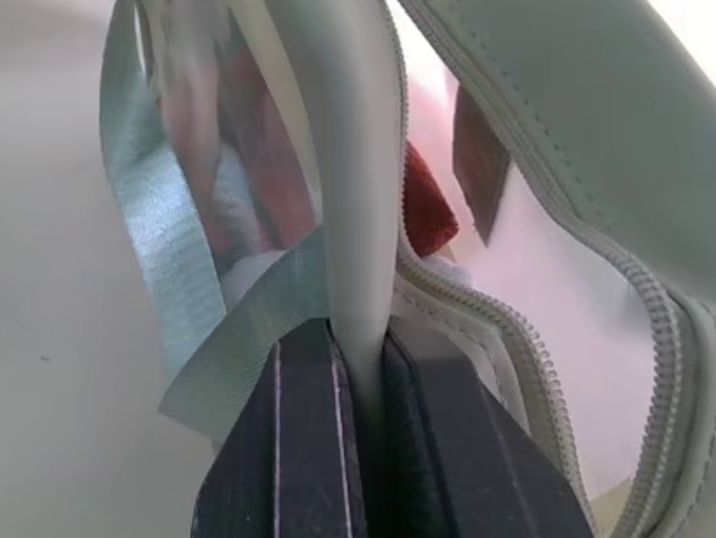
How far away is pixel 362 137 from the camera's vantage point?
0.086 metres

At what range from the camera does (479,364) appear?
95 millimetres

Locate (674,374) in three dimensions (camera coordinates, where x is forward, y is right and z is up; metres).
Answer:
(0.087, 0.038, -0.013)

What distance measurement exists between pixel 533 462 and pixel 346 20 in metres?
0.059

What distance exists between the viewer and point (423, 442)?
0.065m

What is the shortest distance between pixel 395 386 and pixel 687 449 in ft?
0.124

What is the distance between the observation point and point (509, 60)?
112 mm

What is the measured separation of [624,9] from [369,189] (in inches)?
2.13

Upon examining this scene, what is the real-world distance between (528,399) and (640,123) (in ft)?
0.155

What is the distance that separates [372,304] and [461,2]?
0.054 metres

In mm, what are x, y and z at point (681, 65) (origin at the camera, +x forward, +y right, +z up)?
(109, 48, 30)

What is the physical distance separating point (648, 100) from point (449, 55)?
3.1 cm

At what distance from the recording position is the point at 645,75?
109mm

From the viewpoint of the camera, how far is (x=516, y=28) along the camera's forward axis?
0.367 ft

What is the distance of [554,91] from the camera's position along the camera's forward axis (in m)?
0.112

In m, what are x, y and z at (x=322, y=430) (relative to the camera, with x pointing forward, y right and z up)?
(0.065, -0.003, -0.015)

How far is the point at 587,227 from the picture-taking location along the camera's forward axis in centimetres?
10.8

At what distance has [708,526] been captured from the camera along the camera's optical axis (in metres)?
0.088
